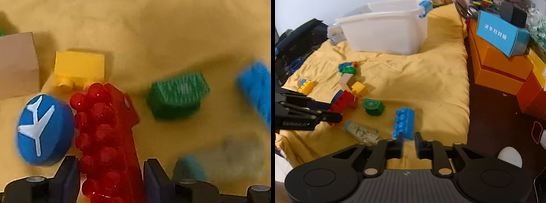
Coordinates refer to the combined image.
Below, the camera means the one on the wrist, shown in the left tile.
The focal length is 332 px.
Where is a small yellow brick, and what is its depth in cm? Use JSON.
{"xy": [78, 67], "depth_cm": 20.9}
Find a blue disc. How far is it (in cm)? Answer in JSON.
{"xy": [44, 129], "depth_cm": 16.1}
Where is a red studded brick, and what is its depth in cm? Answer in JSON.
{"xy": [109, 162], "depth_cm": 14.4}
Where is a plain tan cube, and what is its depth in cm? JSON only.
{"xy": [14, 65], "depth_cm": 18.9}
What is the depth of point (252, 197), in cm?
8.7
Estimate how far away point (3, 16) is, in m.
0.237
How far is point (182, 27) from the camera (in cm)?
26.4
